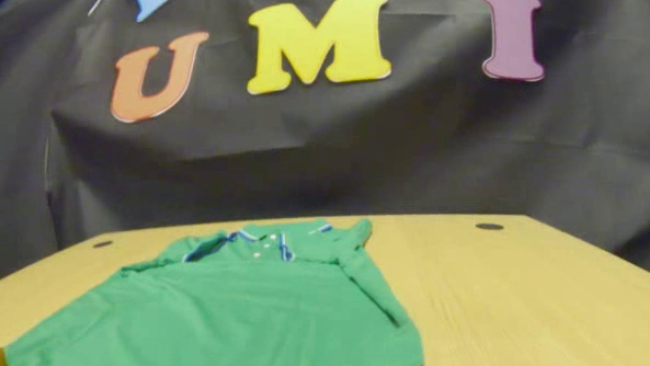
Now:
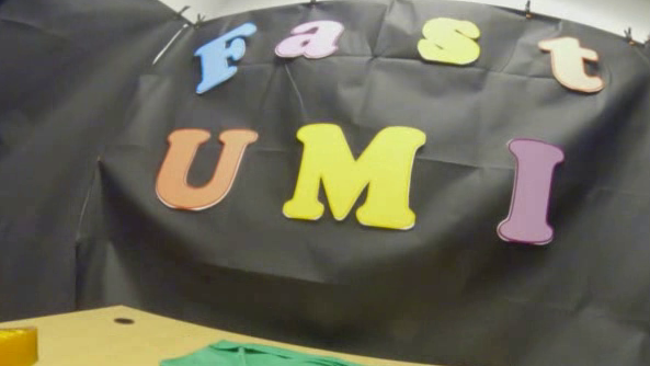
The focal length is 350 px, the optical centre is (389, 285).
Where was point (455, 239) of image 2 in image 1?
[437, 80]
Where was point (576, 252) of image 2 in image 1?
[572, 91]
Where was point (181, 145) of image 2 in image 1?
[130, 66]
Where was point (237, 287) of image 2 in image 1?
[214, 177]
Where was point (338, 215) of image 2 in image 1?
[306, 78]
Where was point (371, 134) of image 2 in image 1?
[327, 3]
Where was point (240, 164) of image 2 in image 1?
[194, 62]
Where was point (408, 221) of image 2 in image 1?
[383, 70]
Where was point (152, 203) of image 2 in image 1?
[111, 125]
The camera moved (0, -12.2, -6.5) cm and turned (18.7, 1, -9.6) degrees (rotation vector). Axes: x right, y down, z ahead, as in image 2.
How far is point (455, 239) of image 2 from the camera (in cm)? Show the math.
Match in image 1: (437, 80)
Lens distortion: too large to triangulate
Depth by eye ≈ 84.2 cm
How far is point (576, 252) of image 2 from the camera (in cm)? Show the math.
Match in image 1: (572, 91)
Lens distortion: too large to triangulate
Depth by eye ≈ 82.3 cm
